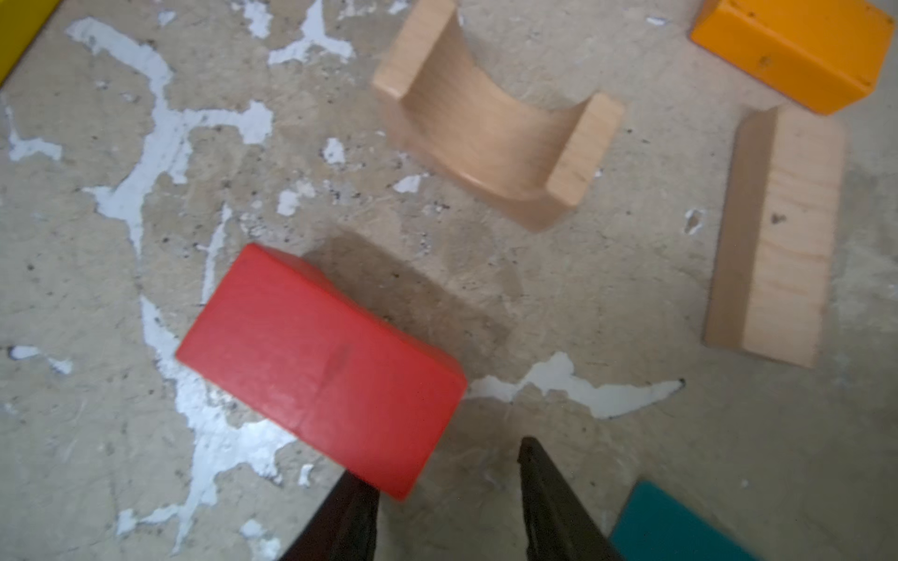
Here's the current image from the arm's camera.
How far sideways must you move the gripper to be aligned with the plain wood block at 781,209 in millimeters? Digits only. Positive means right.
=> 105
Please estimate the fingertips' distance from the orange block at 812,47. Answer in millimeters. Digits only.
=> 172
From the fingertips, how far forward (along the gripper axis) is the plain wood block at 781,209 in millimeters? Digits only.
=> 35
In the picture from the camera on the wrist, what's the up/down difference between the plain wood block at 781,209 and the gripper's direction line in millimeters? Digits only. Positive means up.
=> 62
